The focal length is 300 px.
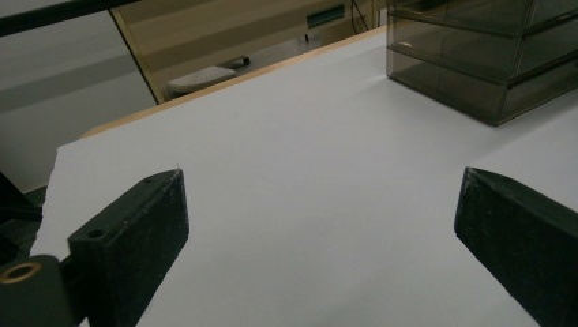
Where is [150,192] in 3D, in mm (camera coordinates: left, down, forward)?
(37, 8, 79)

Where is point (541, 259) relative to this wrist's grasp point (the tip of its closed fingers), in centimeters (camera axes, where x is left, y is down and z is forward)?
(-4.8, 1.5, -4.6)

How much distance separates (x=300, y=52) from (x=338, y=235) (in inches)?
85.07

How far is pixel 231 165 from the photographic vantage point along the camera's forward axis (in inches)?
10.16

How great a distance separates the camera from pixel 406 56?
0.942 feet

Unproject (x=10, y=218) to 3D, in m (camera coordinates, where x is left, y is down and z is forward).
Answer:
(1.037, 0.205, 1.092)

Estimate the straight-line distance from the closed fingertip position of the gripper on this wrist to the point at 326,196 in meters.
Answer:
0.098

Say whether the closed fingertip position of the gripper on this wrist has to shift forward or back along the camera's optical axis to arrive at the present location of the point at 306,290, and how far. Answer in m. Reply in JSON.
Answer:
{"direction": "forward", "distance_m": 0.045}

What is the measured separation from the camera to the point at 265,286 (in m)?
0.165

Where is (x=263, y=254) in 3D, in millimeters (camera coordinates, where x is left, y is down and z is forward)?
(16, 56, 182)

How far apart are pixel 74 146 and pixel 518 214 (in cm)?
41.1

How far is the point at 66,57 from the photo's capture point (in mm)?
1086

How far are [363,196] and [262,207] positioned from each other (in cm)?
7.1

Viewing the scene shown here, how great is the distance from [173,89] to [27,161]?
0.873 m

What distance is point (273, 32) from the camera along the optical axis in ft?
4.551

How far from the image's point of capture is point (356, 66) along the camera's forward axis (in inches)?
14.56

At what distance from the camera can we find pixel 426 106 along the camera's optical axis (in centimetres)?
27.2

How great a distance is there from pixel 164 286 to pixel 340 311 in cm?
10.5

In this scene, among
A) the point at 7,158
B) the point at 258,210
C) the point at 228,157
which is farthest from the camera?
the point at 7,158

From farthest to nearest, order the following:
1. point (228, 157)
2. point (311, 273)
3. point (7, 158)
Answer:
point (7, 158) > point (228, 157) > point (311, 273)

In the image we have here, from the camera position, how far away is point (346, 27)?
159.6 centimetres

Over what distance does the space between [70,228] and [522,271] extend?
283mm

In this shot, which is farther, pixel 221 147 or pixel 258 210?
pixel 221 147

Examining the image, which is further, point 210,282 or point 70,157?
point 70,157

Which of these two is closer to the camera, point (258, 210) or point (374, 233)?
point (374, 233)

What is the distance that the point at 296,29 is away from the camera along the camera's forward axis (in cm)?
142.5

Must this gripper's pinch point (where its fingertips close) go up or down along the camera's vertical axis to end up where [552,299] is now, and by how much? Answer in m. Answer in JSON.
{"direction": "down", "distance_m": 0.023}
